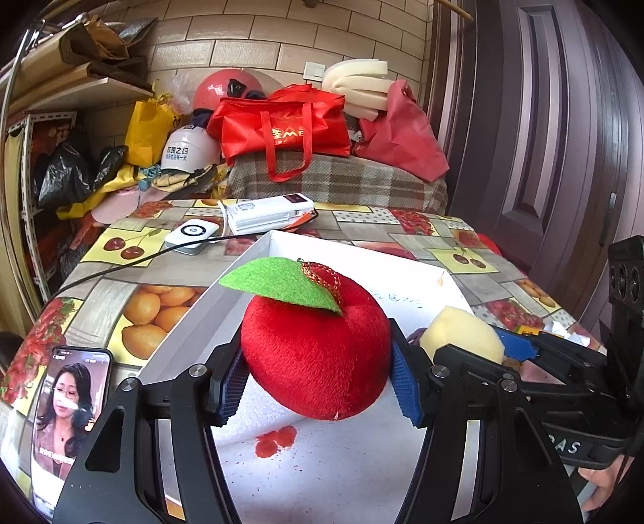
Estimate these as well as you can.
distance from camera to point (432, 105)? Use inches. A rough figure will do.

32 in.

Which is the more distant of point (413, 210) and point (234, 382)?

Point (413, 210).

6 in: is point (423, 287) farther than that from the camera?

Yep.

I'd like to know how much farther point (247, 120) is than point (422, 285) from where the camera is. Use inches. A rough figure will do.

10 in.

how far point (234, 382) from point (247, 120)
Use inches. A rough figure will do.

27 in.

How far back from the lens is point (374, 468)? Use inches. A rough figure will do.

4 in.

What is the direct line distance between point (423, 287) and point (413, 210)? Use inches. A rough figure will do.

21 in.

